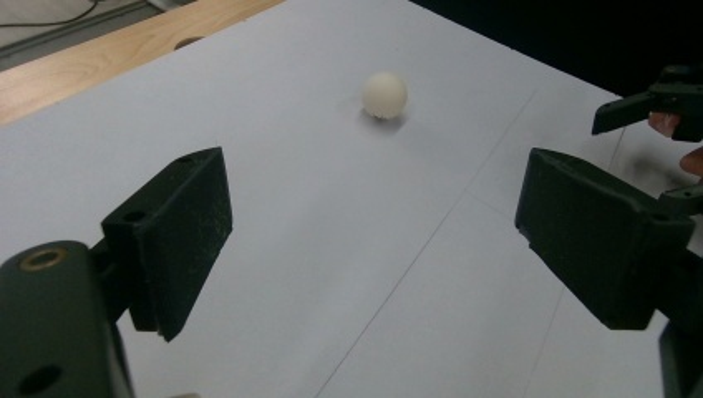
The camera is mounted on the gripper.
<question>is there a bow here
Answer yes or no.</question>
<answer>No.</answer>
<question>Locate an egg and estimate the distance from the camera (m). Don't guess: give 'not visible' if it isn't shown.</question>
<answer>(383, 93), 0.298 meters</answer>
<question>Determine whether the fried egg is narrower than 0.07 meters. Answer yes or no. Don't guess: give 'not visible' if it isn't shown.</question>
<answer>not visible</answer>
